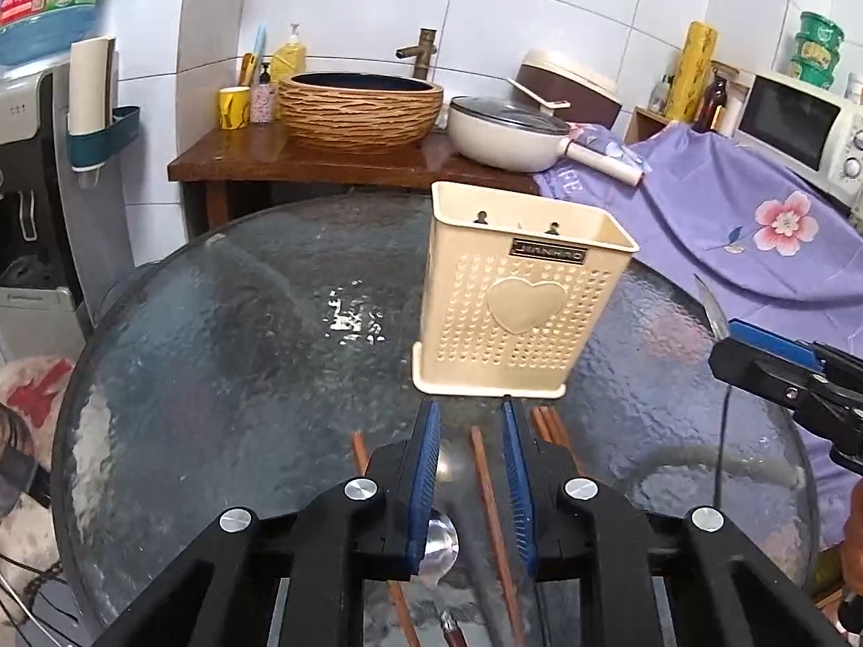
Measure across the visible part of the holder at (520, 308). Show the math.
Actual span: about 13.2 cm
Opposite edges: (424, 286), (604, 307)
Span in pixels = sqrt((604 - 424)^2 + (307 - 286)^2) = 181 px
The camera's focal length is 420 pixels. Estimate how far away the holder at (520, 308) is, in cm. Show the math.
Distance from the camera = focal length * actual span / span in pixels = 420 * 13.2 / 181 = 30.6 cm
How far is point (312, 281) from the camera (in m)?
0.426
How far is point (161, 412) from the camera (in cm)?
24.8
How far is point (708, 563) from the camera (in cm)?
5.2
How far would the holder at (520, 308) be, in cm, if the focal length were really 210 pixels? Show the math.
Distance from the camera = focal length * actual span / span in pixels = 210 * 13.2 / 181 = 15.3 cm
